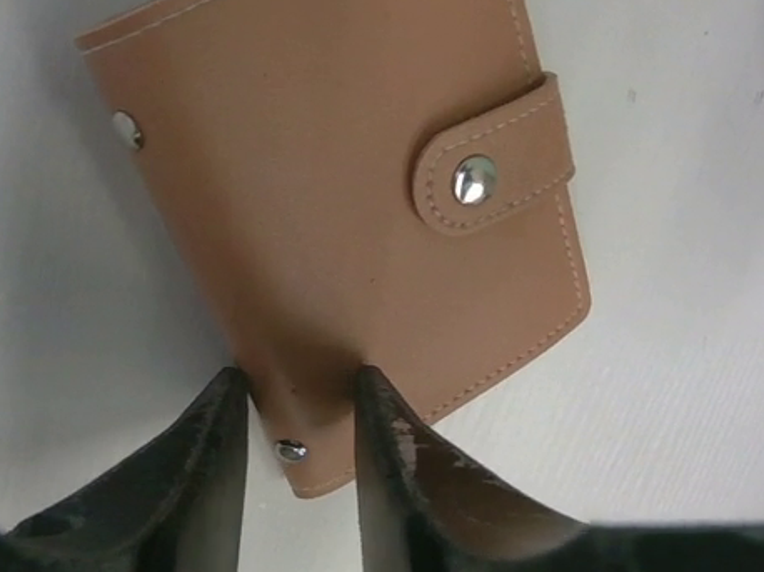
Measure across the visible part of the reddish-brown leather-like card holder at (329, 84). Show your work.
True size ≈ 7.7 cm
Opposite edges: (193, 269), (557, 92)
Size in pixels = √((557 - 193)² + (269 - 92)²) = 405 px
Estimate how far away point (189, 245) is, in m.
0.126
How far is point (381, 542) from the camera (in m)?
0.088
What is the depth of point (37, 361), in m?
0.134
